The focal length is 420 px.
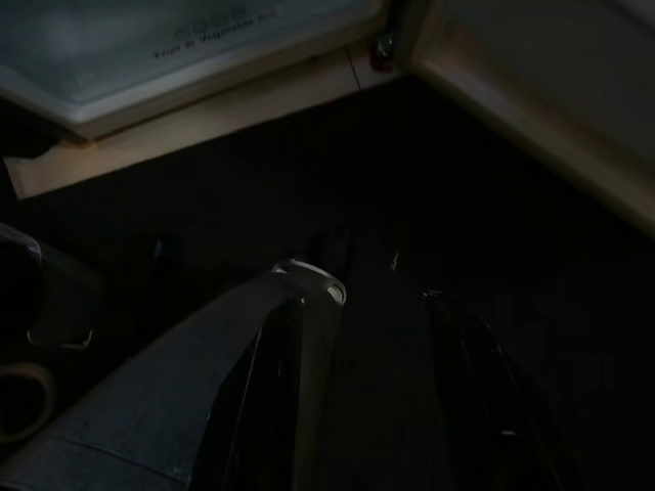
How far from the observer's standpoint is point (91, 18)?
479 millimetres

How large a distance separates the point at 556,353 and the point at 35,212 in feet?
2.497

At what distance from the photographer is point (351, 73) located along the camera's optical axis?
24.21 inches

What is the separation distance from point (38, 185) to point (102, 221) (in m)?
0.127

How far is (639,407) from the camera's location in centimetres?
56.6

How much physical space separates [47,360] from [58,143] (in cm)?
32.0

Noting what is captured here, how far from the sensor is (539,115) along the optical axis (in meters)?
0.510

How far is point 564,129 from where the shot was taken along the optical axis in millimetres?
510

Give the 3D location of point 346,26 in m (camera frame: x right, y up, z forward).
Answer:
(0.024, 0.287, 0.549)

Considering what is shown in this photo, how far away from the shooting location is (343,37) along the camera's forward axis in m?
0.573

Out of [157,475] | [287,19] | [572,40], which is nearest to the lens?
[157,475]

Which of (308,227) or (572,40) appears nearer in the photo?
(572,40)

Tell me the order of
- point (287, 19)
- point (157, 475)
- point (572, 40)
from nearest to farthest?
point (157, 475)
point (572, 40)
point (287, 19)

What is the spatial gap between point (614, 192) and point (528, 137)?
5.33 inches

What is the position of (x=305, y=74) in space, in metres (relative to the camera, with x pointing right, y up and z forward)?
(-0.034, 0.251, 0.619)

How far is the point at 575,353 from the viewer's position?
57.4cm

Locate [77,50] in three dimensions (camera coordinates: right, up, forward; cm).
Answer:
(-31.4, 23.9, 51.7)

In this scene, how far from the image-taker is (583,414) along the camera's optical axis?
1.871ft

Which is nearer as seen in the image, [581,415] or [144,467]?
[144,467]

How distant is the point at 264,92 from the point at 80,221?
32.8cm

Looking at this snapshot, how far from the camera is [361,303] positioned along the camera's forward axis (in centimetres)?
59.6

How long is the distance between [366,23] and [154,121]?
0.342 metres
